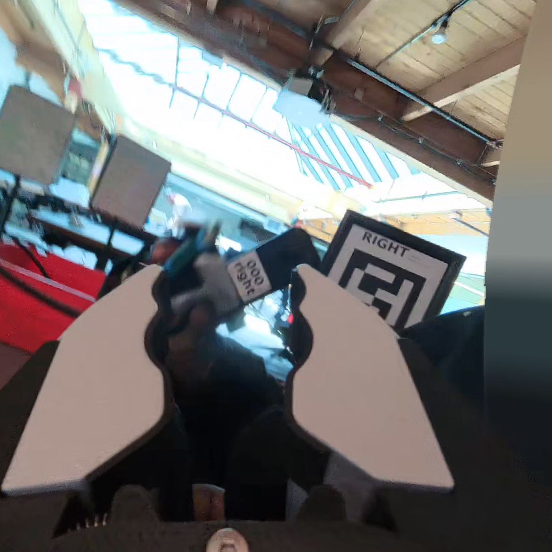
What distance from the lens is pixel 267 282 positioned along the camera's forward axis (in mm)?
335

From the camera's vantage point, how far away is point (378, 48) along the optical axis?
4.097 meters

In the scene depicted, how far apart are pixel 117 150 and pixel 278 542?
5.428 ft

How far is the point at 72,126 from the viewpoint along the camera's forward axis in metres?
1.441

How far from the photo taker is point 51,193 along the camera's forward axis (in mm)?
4497

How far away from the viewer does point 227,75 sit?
509.8 centimetres

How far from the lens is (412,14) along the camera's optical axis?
3.532m

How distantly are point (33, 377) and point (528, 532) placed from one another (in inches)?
3.63

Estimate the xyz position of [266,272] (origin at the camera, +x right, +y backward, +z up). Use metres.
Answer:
(-0.012, -0.335, 0.002)

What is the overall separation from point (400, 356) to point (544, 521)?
37 millimetres

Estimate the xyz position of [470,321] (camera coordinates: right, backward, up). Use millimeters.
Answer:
(184, -387, -46)

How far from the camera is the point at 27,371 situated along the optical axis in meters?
0.075

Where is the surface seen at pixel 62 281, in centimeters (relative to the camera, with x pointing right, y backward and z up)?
(-38.6, -62.8, -1.1)

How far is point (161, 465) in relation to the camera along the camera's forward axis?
0.069 m

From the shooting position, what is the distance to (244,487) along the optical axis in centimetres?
28.1
